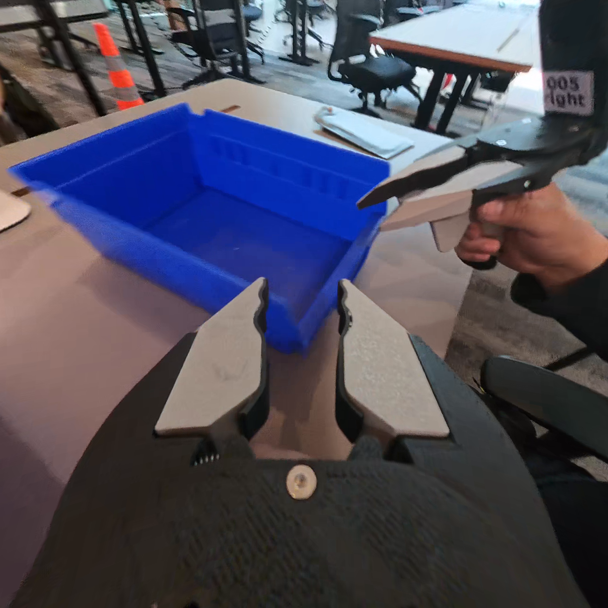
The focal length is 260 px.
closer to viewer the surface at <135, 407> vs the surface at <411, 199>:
The surface at <135, 407>
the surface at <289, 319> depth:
17.2cm
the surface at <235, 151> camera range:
33.0cm
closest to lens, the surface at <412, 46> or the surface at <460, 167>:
The surface at <460, 167>
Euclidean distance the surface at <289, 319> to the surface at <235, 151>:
27.3cm
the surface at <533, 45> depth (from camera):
132.1cm
